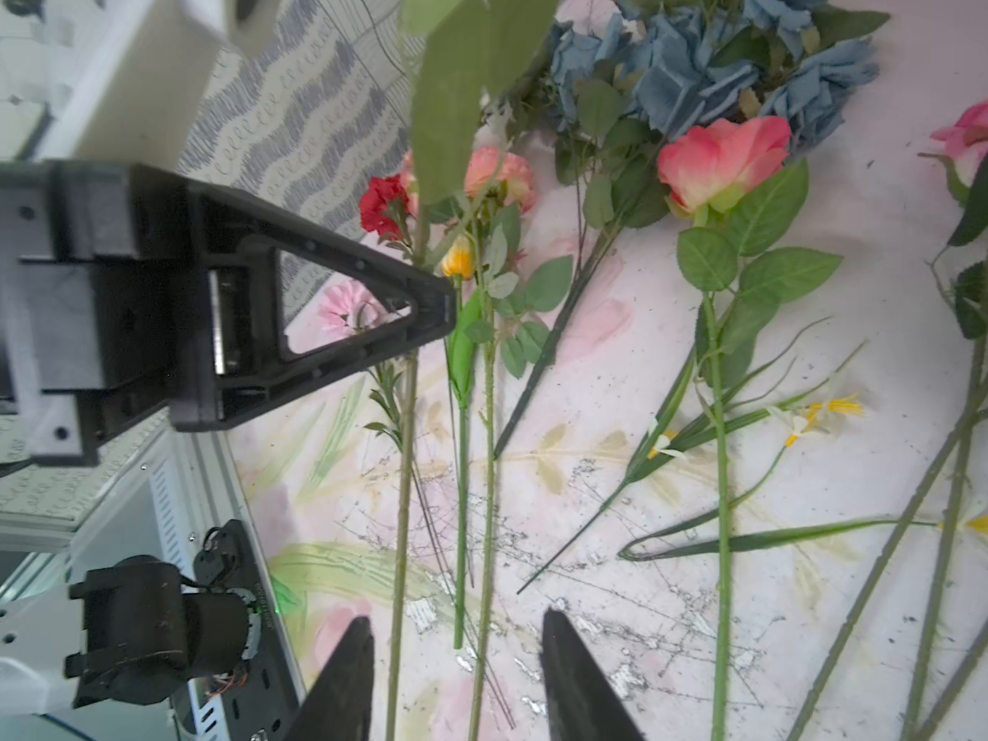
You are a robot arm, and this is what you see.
Operator: The pink rose near [722, 159]: lateral and vertical shift needed to align the TCP, in meters?
Robot: right: 0.174 metres, then up: 0.066 metres
Operator: How far does the red bloom near [384, 191] sit to either side of the jaws, in meters?
Robot: left: 0.071 metres
Operator: Which side of the fingers is the thin stem near [939, 464] on, and how far over, in meters?
Robot: right: 0.247 metres
Operator: Estimate how far from the lens the red bloom near [384, 191] is. Give it in meters.
Robot: 0.480 metres
Operator: What's the camera depth reading for the pink rose near [722, 159], in meters?
Robot: 0.307 metres
Operator: How much distance separates the camera from the thin stem near [939, 464], in meters?
Robot: 0.240 metres
